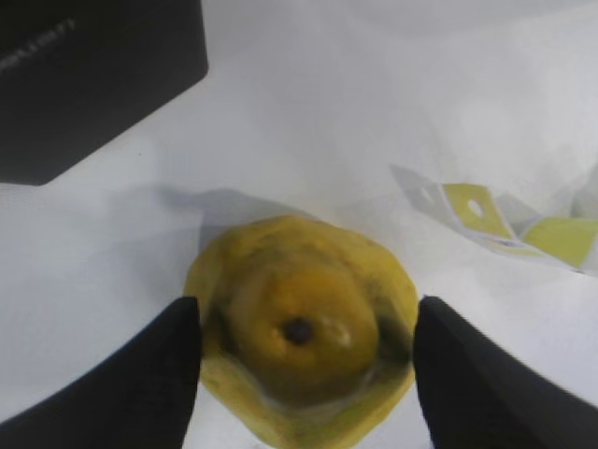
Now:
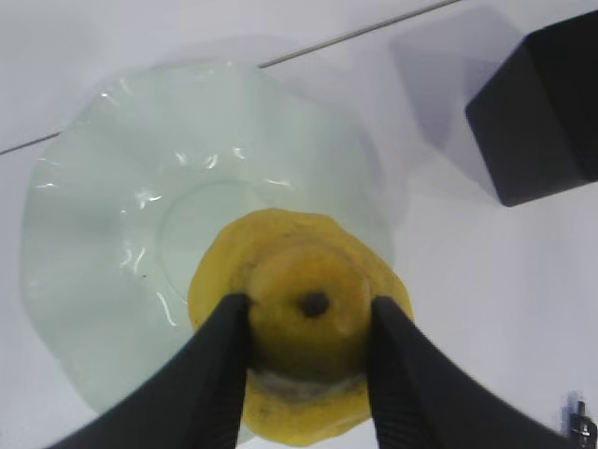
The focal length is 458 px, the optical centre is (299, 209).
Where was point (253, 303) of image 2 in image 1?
on the gripper
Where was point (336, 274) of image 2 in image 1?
moved
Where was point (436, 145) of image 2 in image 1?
out of view
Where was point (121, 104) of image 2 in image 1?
out of view
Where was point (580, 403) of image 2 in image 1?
out of view
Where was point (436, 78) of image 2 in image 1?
out of view
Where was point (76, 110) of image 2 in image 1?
out of view
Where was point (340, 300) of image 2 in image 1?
moved
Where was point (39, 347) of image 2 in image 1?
out of view
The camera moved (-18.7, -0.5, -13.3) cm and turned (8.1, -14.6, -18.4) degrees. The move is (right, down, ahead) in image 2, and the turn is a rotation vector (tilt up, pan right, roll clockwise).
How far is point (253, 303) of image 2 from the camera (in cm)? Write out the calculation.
Same point in image 1: it moves with the camera, so can't triangulate
Depth by eye ≈ 10.8 cm
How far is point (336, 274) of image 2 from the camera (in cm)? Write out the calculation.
Same point in image 1: it moved, so can't triangulate
Depth by eye ≈ 10.5 cm
